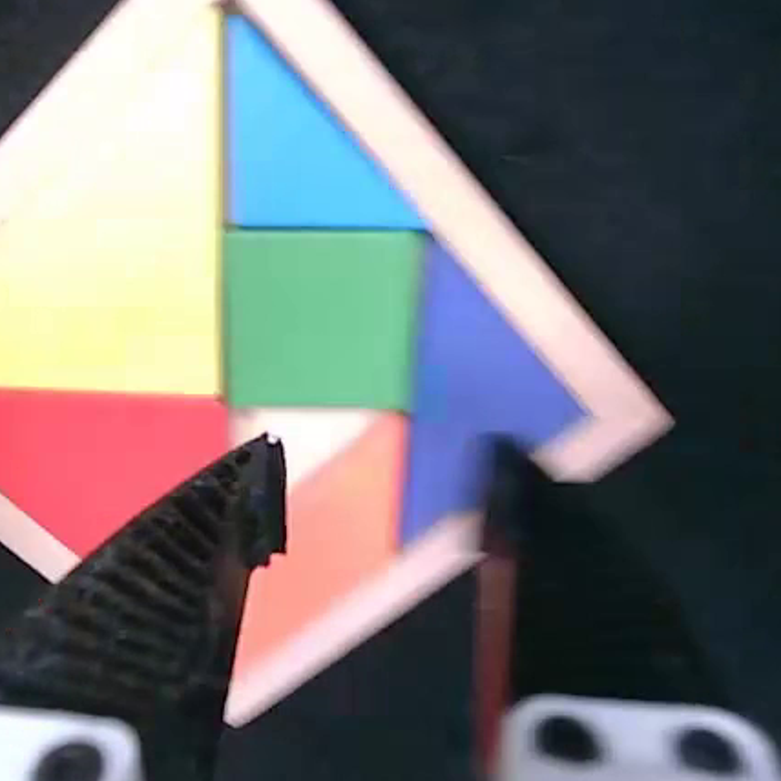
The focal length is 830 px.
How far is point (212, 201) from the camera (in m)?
0.149
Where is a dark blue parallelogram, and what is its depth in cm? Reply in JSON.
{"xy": [479, 376], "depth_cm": 15.7}
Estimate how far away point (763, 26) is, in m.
0.141
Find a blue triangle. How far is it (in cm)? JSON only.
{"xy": [294, 154], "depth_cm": 14.5}
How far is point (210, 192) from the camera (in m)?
0.149
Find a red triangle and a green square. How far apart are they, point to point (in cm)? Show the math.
Red triangle: at (50, 458), depth ≈ 16.9 cm
Green square: at (318, 322), depth ≈ 15.3 cm
Gap in the image plane ≈ 6.1 cm
Depth gap = 16.9 - 15.3 = 1.6 cm
Total distance = √(gap in the image plane² + depth gap²) = √(6.1² + 1.6²) = 6.3 cm
